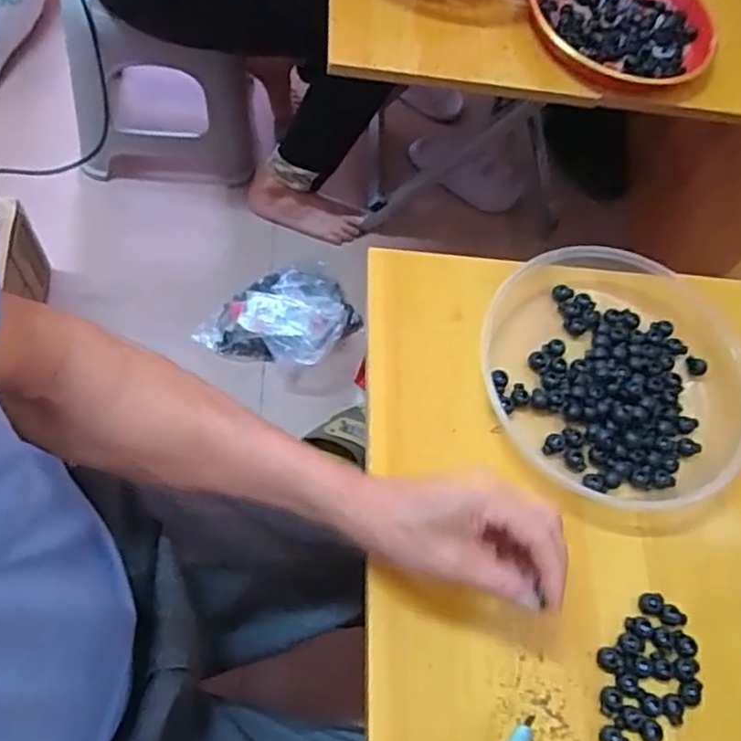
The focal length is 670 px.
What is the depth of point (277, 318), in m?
1.028
